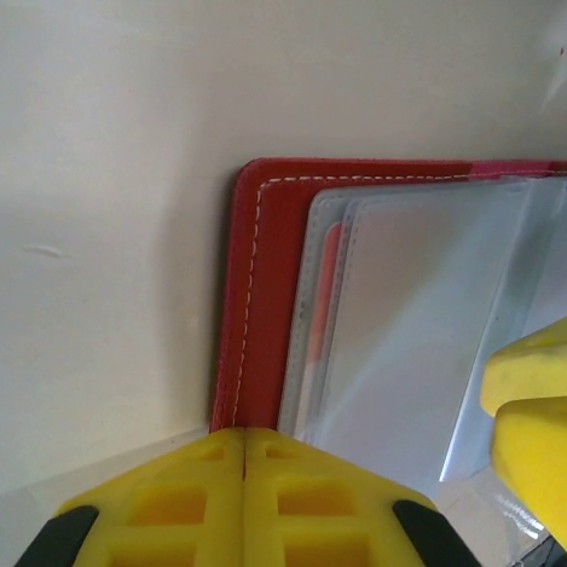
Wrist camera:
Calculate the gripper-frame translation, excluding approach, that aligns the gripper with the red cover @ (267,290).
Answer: Right: 0.4 centimetres, up: 3.3 centimetres.
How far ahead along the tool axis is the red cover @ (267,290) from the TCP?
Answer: Roughly 0.6 centimetres.
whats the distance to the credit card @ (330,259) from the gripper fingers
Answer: Roughly 4.2 centimetres.
